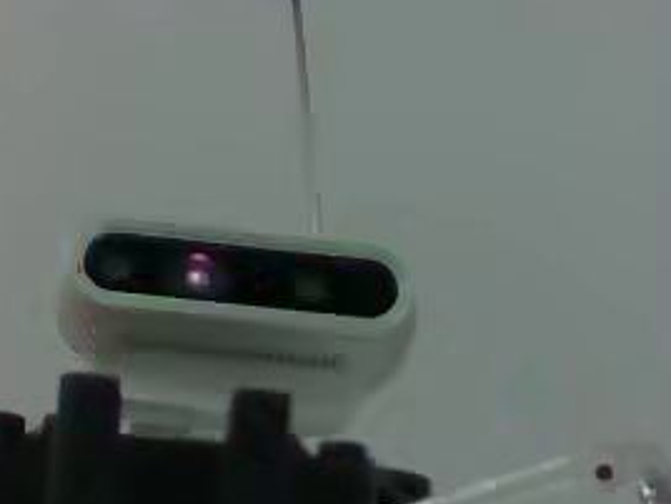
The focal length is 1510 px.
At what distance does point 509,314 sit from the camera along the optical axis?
30.96 inches

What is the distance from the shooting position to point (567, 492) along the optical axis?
768 millimetres

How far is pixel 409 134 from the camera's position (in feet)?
2.599

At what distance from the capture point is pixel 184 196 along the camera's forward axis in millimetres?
778

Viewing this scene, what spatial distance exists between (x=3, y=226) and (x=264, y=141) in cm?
13.9

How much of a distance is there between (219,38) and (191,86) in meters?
0.029

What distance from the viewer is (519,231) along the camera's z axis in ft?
2.600

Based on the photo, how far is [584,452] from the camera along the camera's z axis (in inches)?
30.29

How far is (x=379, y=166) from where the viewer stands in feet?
2.588

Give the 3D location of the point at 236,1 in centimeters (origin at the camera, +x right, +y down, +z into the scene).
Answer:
(-5.1, -12.9, 79.1)

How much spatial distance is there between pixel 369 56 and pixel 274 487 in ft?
1.534

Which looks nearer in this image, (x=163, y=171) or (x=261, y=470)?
(x=261, y=470)

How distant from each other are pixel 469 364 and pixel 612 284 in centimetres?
8.8

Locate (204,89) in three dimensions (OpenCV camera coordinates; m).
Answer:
(-0.068, -0.084, 0.785)

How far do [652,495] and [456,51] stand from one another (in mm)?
252

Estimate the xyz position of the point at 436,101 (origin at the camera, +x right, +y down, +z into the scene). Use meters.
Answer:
(0.053, -0.079, 0.796)

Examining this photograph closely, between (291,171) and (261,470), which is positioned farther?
(291,171)

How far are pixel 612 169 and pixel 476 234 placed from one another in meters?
0.081

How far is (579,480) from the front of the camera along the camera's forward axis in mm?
769

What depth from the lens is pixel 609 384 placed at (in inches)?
30.96
